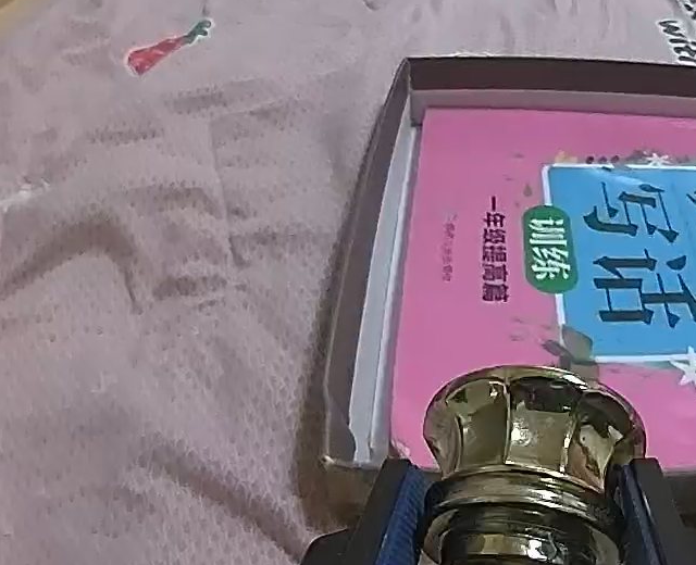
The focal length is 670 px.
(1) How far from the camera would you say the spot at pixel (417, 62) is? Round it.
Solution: The camera depth at the spot at pixel (417, 62) is 13in.
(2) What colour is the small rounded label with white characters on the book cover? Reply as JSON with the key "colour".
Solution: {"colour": "green"}
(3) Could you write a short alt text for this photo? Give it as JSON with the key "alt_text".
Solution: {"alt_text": "A gripper holds a shiny metal object in front of an open box with a Chinese-language book inside, on a wrinkled patterned cloth."}
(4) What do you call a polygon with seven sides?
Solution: A heptagon
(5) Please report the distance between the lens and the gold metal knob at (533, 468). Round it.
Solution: The z-distance from the camera to the gold metal knob at (533, 468) is 4in.
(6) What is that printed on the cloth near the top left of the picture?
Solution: It is a red shape with a green end, looking like a chilli pepper.
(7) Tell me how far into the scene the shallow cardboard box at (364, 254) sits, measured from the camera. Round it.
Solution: From the lens, the shallow cardboard box at (364, 254) is about 9in away.
